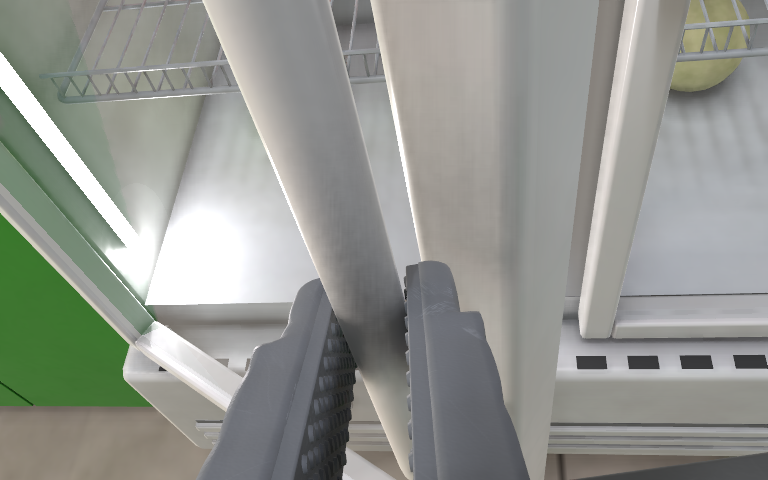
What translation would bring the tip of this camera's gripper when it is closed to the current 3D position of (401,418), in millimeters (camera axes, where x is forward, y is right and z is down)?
(11, 6, 30)

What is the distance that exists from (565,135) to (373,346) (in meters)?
0.07

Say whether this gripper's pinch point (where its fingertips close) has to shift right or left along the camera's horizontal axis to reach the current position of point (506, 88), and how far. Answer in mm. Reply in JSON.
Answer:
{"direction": "right", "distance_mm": 24}

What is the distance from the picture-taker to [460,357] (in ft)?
0.41

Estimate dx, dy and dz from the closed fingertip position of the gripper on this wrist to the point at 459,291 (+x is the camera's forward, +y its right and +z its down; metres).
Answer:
(0.030, 0.024, -0.003)

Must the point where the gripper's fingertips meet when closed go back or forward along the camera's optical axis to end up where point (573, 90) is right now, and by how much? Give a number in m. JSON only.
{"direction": "back", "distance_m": 0.024}

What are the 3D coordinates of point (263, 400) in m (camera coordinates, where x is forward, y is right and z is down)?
(0.122, -0.021, 0.028)

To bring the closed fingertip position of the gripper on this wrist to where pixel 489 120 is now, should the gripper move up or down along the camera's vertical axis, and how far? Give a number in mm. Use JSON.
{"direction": "up", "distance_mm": 43}

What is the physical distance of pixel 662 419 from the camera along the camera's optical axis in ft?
3.09

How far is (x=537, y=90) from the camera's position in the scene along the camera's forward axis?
14.1 centimetres

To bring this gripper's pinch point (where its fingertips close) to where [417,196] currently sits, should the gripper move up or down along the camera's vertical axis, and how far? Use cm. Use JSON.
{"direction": "up", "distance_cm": 3.0}

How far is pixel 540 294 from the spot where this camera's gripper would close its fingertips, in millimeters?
59

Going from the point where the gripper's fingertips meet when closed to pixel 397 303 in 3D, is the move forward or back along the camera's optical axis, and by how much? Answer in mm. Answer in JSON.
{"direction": "back", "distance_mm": 31}

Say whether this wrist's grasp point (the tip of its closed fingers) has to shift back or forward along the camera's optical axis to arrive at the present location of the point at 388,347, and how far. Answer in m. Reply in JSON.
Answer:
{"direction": "back", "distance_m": 0.023}

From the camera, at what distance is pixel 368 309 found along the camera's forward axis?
0.15 m

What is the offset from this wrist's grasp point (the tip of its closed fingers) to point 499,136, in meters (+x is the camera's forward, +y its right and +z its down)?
(-0.037, 0.025, -0.041)

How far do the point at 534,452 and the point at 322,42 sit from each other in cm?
29.7

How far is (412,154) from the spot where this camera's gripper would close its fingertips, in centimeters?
4.2

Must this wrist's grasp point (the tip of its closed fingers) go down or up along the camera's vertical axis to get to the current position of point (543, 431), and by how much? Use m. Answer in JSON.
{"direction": "down", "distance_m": 0.074}

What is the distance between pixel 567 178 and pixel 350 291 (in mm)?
78
